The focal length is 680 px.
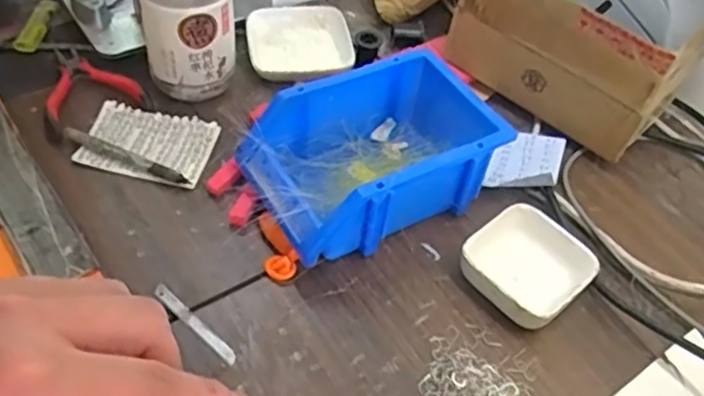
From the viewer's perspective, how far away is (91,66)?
0.635 meters

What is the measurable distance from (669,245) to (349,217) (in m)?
0.290

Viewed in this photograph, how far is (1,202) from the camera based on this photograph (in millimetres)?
509

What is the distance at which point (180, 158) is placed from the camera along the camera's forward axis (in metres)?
0.578

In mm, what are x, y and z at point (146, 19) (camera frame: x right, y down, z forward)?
(-171, -149, 565)

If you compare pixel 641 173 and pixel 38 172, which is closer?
pixel 38 172

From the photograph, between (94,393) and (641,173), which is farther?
(641,173)

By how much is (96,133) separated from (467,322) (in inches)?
13.89

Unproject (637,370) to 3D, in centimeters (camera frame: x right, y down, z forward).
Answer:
(20.4, 12.3, 48.5)

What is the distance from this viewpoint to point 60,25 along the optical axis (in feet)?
2.224

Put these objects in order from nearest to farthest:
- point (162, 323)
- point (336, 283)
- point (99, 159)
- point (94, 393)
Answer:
point (94, 393)
point (162, 323)
point (336, 283)
point (99, 159)

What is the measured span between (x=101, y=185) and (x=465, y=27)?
0.354m

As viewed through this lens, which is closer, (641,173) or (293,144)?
(293,144)

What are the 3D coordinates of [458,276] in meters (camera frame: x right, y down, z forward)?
(0.081, 0.060, 0.517)

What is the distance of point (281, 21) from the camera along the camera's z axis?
0.702 m

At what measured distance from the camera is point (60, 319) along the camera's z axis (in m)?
0.221

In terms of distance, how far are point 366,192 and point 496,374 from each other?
153mm

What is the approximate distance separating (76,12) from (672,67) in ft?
1.811

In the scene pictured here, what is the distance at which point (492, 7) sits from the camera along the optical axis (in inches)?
23.61

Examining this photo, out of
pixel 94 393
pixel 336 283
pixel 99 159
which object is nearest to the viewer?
pixel 94 393

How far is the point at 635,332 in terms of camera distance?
19.91 inches

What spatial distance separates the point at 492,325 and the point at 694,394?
14.4 centimetres

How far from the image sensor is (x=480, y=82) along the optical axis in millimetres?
660
